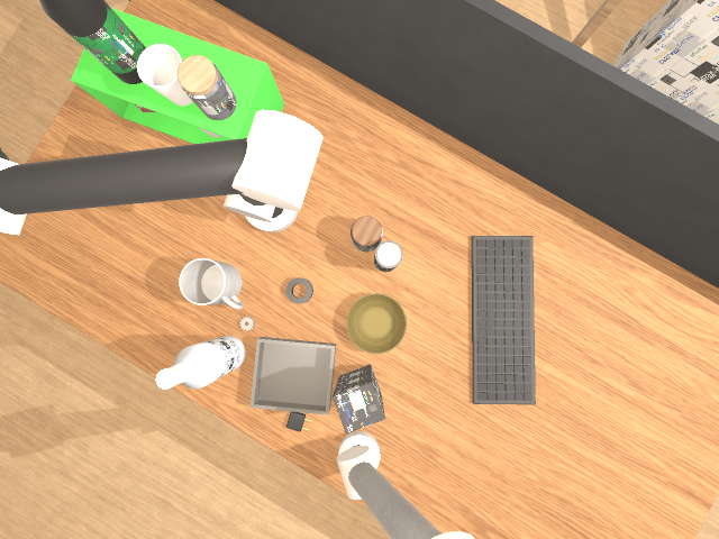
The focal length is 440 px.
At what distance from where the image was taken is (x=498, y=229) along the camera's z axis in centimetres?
97.1

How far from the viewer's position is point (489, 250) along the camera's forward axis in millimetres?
951

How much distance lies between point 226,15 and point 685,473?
1413 millimetres

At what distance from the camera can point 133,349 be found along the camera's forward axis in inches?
38.03

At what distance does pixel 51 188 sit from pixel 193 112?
313 mm

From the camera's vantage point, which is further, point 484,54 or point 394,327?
point 394,327

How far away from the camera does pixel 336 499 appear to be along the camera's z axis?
185.0 centimetres

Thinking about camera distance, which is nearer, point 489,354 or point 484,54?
point 484,54

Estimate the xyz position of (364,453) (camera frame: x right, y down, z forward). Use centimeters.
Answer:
(0.9, 33.9, 81.9)

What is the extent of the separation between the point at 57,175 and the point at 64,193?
0.079 ft

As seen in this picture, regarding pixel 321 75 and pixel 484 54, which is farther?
pixel 321 75

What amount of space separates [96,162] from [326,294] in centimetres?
51.3

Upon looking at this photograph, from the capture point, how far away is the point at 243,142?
54.8 centimetres

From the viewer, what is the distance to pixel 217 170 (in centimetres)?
54.5

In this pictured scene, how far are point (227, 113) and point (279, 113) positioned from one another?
32.1 cm

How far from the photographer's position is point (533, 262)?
953 mm

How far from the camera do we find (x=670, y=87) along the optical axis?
1.723m

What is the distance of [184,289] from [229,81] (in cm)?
40.4

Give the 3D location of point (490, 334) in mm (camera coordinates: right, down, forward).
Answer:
(277, 137, 941)

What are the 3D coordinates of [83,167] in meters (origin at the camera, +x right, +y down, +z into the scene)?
(-0.358, -0.132, 0.576)

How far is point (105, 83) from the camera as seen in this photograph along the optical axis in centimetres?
82.3
